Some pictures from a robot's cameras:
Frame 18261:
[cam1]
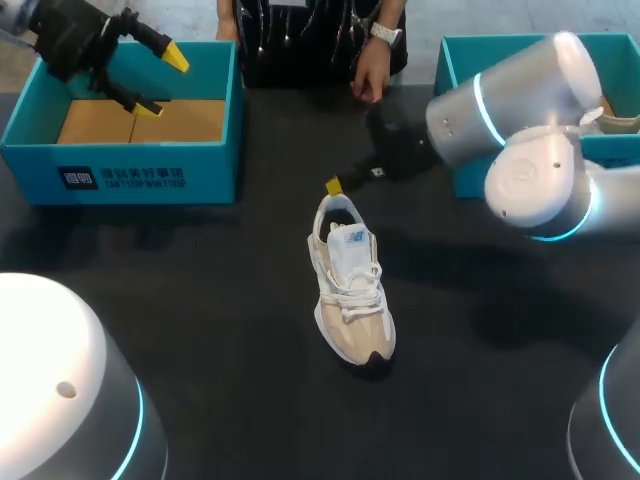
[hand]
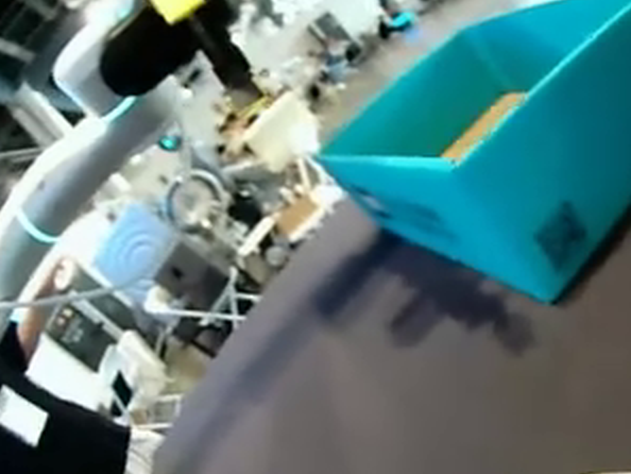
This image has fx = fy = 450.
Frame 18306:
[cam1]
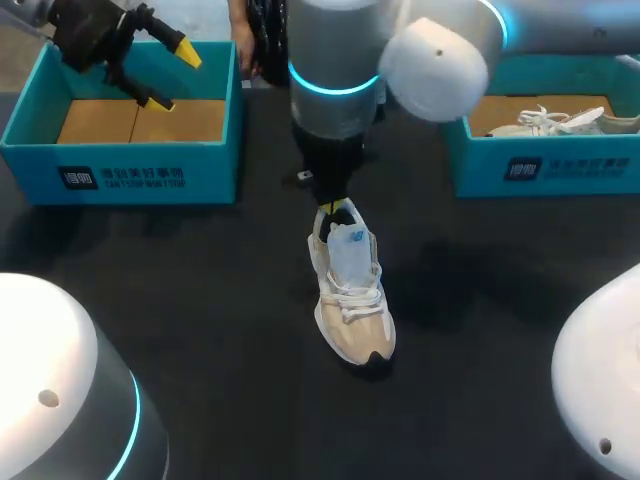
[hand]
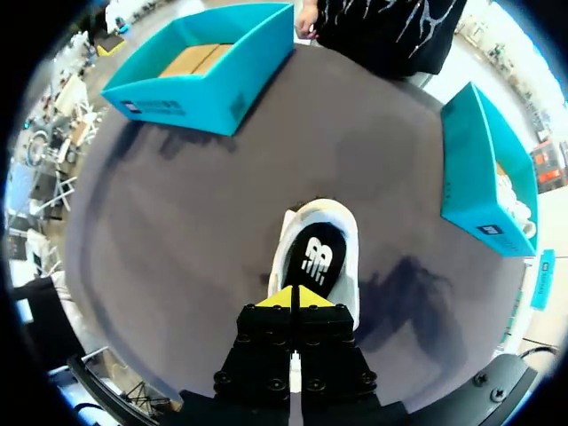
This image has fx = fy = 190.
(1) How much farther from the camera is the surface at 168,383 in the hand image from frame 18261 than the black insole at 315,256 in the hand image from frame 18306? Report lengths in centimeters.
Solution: 394.3cm
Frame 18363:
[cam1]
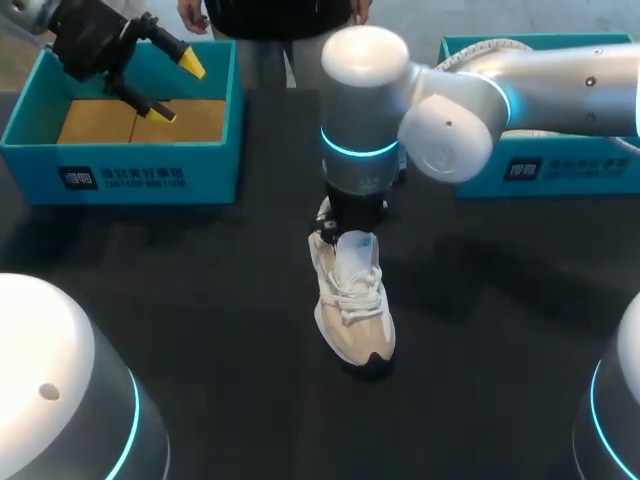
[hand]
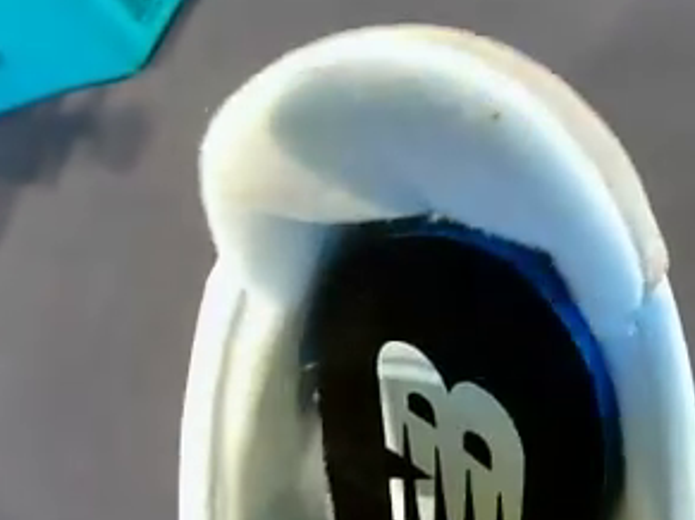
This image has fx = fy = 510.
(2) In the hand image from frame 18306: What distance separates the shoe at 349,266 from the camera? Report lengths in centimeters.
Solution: around 18.4cm
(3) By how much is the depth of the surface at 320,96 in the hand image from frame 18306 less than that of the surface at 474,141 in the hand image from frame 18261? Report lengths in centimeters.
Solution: 29.8cm
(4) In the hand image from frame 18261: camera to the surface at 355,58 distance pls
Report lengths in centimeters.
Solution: around 739.9cm
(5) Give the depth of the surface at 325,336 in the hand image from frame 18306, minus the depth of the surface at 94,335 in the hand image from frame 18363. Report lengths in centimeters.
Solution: -13.4cm
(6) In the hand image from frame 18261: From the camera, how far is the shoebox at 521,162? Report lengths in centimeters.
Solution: around 26.5cm
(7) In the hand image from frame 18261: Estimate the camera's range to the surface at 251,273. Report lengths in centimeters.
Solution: around 310.6cm
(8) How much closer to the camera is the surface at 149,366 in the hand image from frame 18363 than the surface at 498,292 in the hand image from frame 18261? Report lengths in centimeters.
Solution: 17.6cm
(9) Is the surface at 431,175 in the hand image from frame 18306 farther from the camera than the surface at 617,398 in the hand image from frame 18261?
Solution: yes
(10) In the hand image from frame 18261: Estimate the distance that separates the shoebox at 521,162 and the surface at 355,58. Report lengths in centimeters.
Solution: around 776.1cm
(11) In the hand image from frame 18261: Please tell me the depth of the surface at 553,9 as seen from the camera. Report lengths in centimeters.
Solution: around 42.0cm
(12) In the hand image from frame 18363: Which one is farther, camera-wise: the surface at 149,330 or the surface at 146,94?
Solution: the surface at 146,94
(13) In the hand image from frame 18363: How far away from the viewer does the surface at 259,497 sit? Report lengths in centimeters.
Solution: around 8.7cm
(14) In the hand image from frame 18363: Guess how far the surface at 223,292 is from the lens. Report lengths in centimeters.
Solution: around 7.9cm
